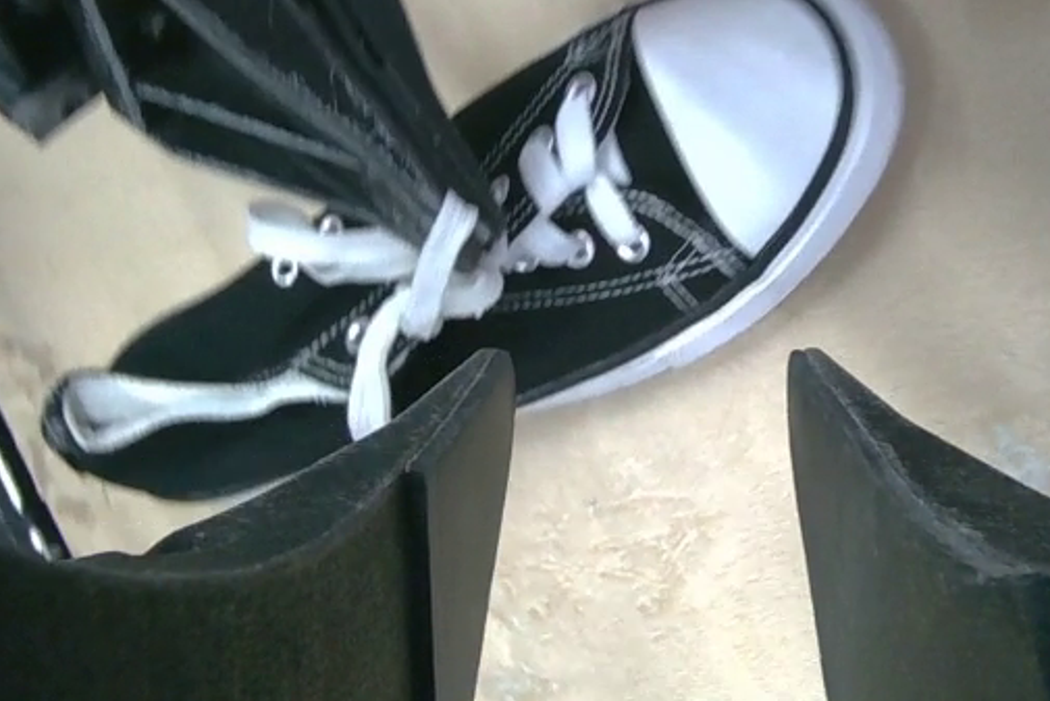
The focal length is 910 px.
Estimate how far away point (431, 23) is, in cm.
28.0
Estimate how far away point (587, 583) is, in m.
0.27
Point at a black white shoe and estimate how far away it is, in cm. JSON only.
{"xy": [687, 142], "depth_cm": 22.1}
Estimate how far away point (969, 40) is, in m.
0.24
